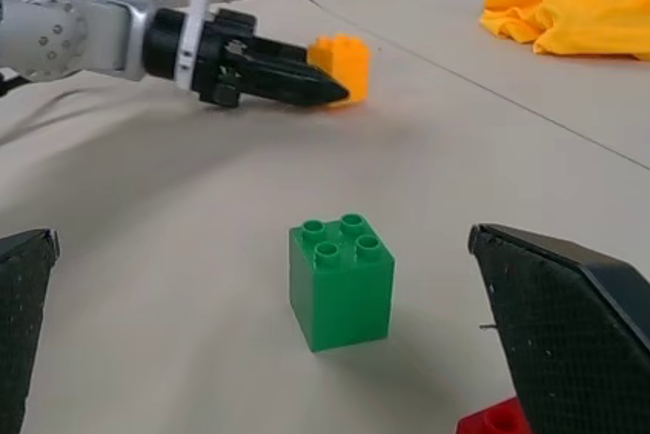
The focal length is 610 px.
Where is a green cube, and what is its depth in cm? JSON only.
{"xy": [341, 268], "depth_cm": 21.8}
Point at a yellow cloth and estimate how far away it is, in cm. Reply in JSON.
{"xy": [621, 0], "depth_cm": 53.5}
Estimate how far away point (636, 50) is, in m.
0.508
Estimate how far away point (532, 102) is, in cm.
43.5
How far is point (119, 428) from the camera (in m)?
0.206
